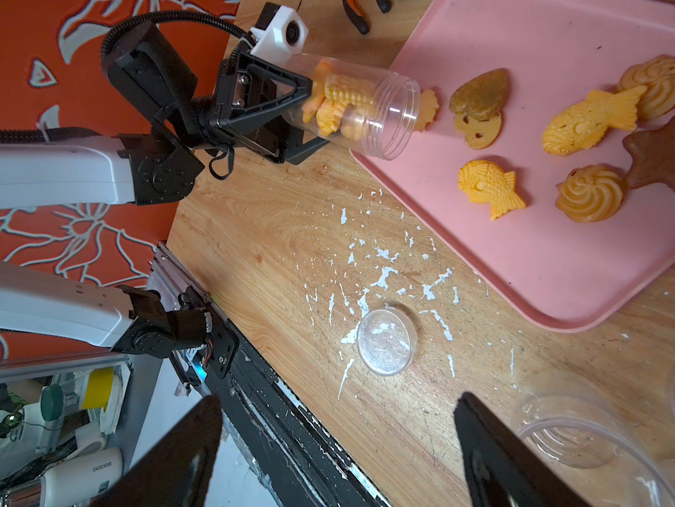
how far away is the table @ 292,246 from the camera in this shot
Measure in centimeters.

Approx. 42.3 centimeters.

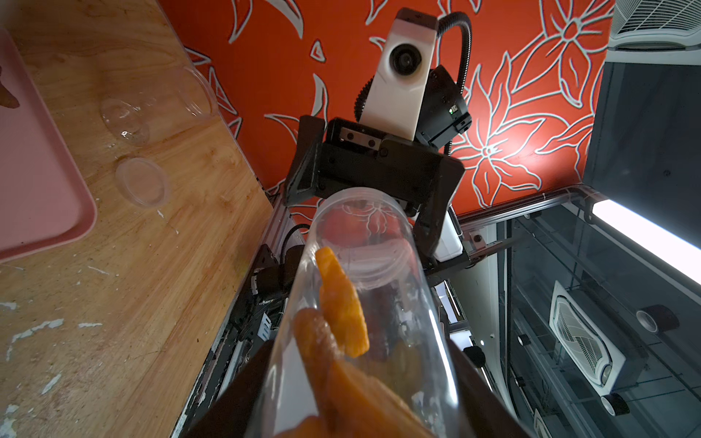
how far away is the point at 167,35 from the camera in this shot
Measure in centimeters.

Approx. 46.6 centimeters.

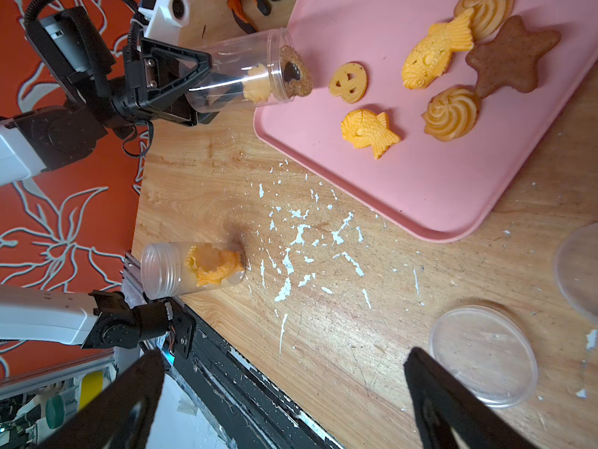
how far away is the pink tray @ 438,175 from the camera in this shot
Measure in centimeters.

Approx. 22.8 centimeters.

